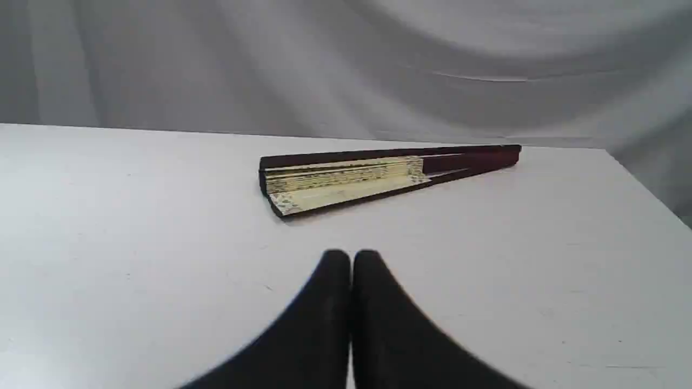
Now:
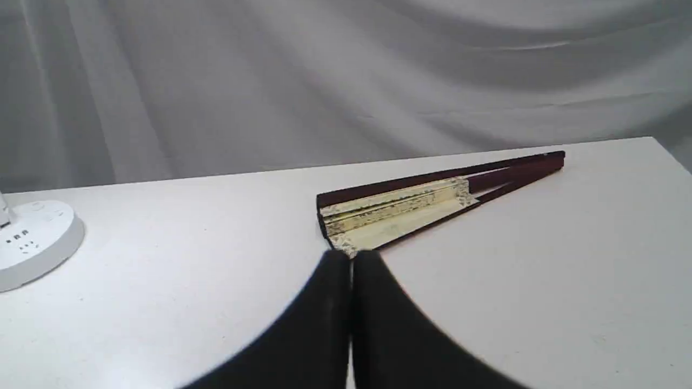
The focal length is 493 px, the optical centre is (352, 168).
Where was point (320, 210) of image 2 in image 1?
[262, 169]
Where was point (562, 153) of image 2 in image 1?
[518, 147]
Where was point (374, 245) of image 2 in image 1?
[317, 205]
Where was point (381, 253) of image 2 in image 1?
[324, 214]
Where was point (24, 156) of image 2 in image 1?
out of view
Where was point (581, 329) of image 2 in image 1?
[527, 301]
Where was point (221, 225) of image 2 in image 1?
[150, 171]
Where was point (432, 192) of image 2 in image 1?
[385, 165]
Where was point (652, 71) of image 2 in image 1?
[600, 119]
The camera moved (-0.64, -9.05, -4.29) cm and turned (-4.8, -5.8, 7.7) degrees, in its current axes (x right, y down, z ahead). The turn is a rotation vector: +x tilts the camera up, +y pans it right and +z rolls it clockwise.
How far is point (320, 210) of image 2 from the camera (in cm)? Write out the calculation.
Match in image 1: (262, 169)
Lens distortion: small
Corrected for the turn = (262, 169) rotated by (4.8, 5.8, -7.7) degrees = (311, 137)
Parallax in y = 137 − 210 = -73 px
Pixels from centre = 137 − 168 = -31 px
Depth = (focal length × move down − pixels from centre × move ahead) ÷ parallax = (493 × (-9.05) − (-31) × (-4.29)) ÷ (-73) = (-4461.65 − 132.99) ÷ (-73) = -4594.64 ÷ (-73) = 62.9 cm
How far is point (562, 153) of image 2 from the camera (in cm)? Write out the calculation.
Match in image 1: (518, 147)
Lens distortion: small
Corrected for the turn = (518, 147) rotated by (4.8, 5.8, -7.7) degrees = (570, 77)
Parallax in y = 77 − 153 = -76 px
Pixels from centre = 77 − 168 = -91 px
Depth = (focal length × move down − pixels from centre × move ahead) ÷ parallax = (493 × (-9.05) − (-91) × (-4.29)) ÷ (-76) = (-4461.65 − 390.39) ÷ (-76) = -4852.04 ÷ (-76) = 63.8 cm
